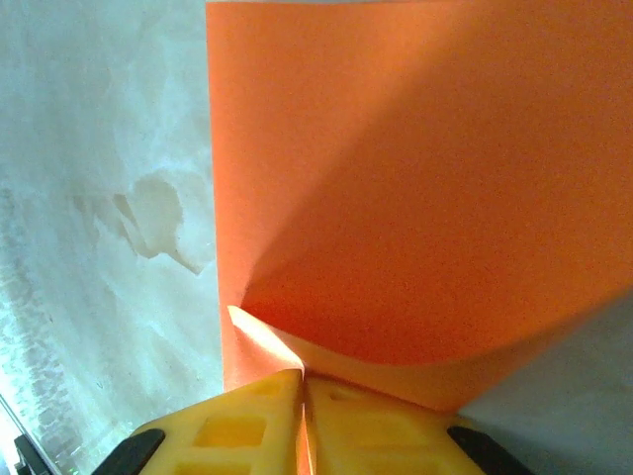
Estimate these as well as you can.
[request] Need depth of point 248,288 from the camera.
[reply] Around 9.7cm.
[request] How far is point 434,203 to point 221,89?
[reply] My estimate is 5.2cm.
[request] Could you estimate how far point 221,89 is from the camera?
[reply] It's 8.3cm away.
